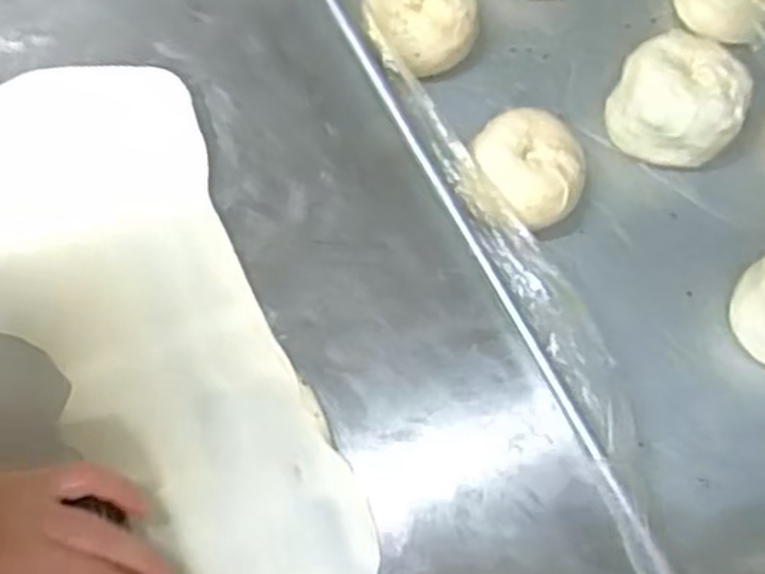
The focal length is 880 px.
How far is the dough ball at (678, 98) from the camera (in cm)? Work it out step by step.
Edge pixels: (604, 102), (751, 102)
Physical span ~ 8.7 cm
Span in pixels = 751 - 604 = 147 px
Distance = focal length * physical span / span in pixels = 880 * 8.7 / 147 = 52.1 cm
